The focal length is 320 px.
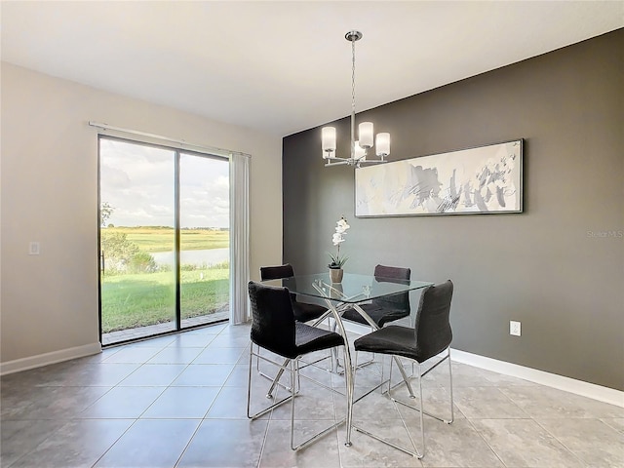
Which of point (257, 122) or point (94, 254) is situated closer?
point (94, 254)

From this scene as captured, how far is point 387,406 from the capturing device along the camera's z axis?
2.28 m

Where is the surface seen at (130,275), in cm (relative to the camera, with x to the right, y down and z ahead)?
(-206, 47, 360)

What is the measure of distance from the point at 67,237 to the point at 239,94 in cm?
223

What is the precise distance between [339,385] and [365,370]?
395 millimetres

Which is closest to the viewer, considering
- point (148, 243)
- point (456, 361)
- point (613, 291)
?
point (613, 291)

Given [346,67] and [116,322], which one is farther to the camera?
[116,322]

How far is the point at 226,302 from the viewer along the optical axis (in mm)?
4484

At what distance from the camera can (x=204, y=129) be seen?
4070mm

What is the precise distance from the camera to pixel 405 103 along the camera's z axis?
137 inches

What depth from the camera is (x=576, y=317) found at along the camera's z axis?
2.47m

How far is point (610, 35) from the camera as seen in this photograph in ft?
7.61

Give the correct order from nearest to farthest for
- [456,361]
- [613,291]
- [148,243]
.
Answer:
1. [613,291]
2. [456,361]
3. [148,243]

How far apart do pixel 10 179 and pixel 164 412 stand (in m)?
2.43

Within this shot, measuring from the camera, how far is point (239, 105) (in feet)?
12.1

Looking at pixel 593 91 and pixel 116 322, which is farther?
pixel 116 322

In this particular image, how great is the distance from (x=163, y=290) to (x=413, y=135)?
342cm

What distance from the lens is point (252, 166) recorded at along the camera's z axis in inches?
180

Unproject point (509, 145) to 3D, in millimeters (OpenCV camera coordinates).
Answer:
(1708, -763, 2752)

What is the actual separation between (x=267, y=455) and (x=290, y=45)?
280 centimetres

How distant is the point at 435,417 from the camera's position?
2119 millimetres

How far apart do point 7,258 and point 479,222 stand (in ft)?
13.9

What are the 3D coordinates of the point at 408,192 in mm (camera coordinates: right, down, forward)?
(1040, -449, 3443)
